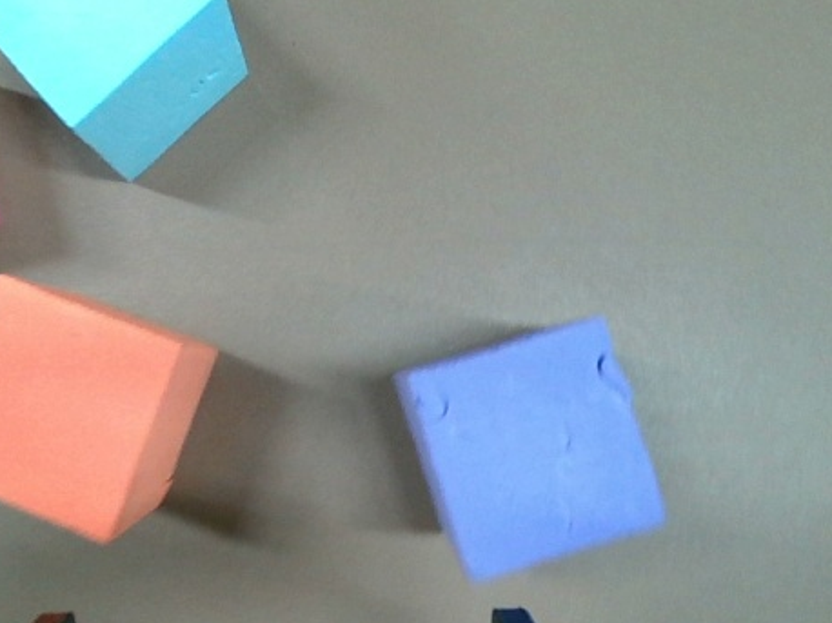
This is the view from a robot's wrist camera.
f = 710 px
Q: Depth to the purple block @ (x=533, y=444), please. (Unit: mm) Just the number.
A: 205
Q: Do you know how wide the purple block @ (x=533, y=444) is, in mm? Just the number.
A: 63
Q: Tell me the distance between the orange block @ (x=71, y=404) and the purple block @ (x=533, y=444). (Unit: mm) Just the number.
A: 134
